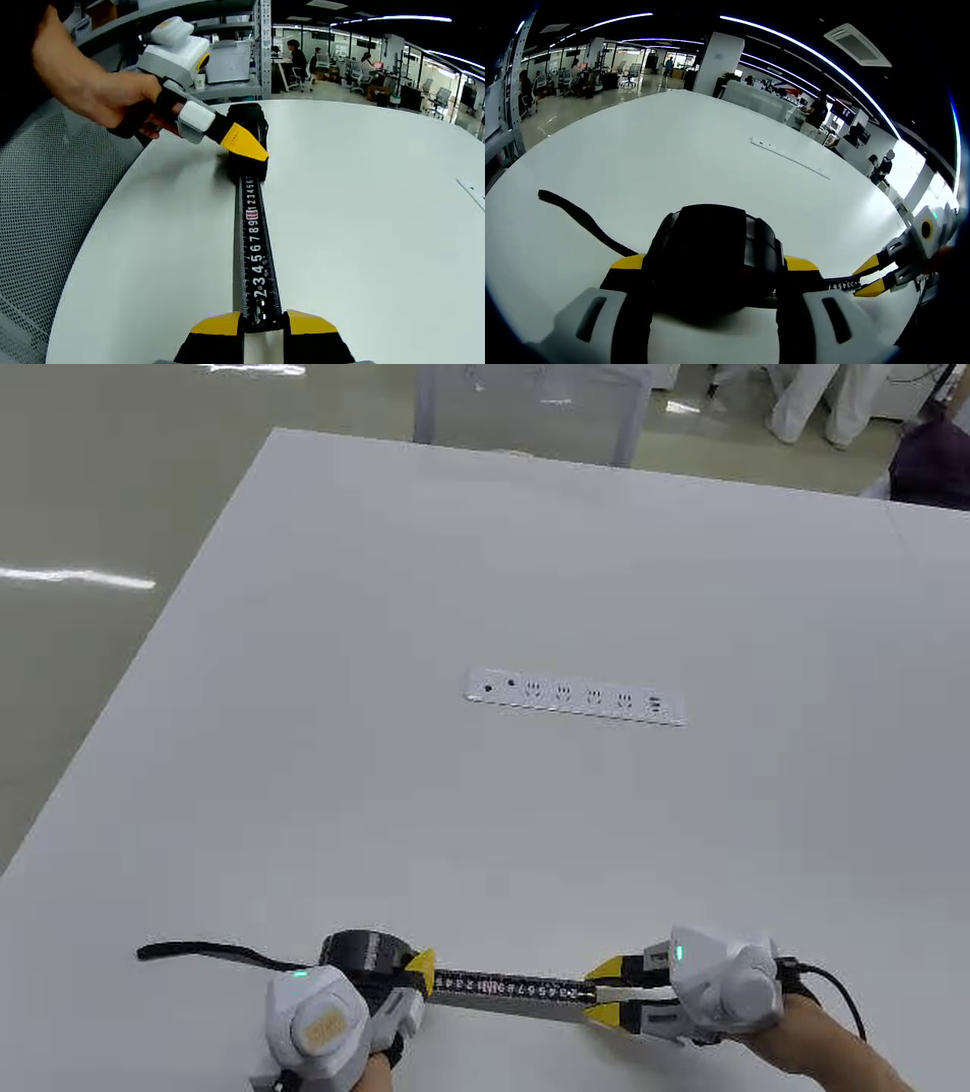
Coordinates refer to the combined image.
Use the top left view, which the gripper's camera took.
From the blade at 254,249 to the case at 249,127 it is 0.143 m.
The photo places the case at 249,127 at a depth of 0.240 m.
The camera is separated from the point at 400,291 by 0.123 m.
Seen from the camera, the blade at 254,249 lies at a depth of 0.150 m.
The z-distance from the camera to the point at 439,200 is 0.204 m.
Between the point at 106,238 and the point at 381,151, the nearer to the camera turns out to be the point at 106,238.
